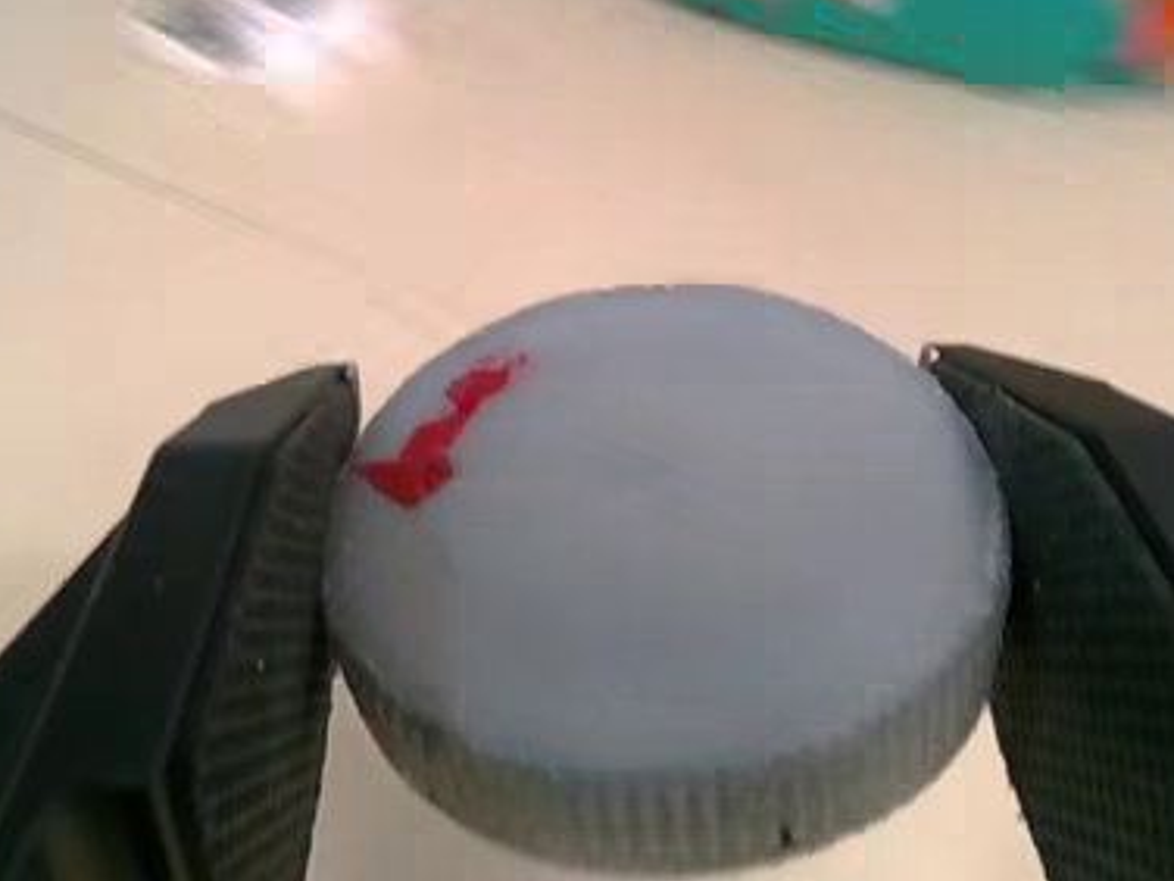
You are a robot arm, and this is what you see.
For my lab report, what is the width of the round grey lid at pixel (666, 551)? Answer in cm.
In reality, the round grey lid at pixel (666, 551) is 4.4 cm wide.
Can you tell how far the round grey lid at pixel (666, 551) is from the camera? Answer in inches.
Measured from the camera, the round grey lid at pixel (666, 551) is 3.1 in away.
